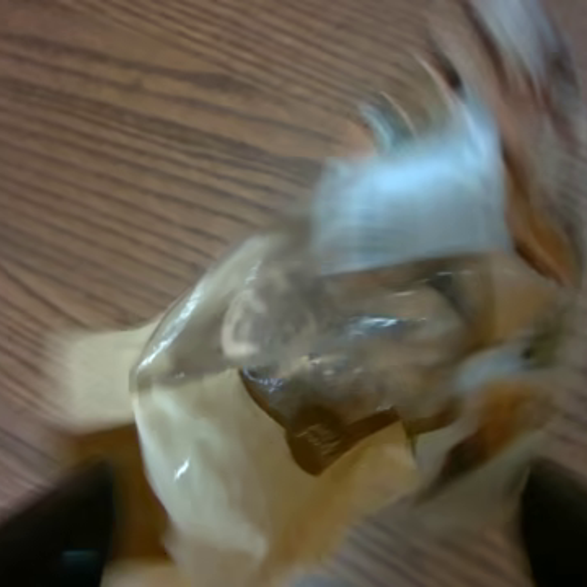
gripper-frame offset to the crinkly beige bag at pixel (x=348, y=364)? 1.1 cm to the right, 3.7 cm down and 9.8 cm forward
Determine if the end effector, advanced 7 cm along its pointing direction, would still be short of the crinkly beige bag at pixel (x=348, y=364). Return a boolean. true
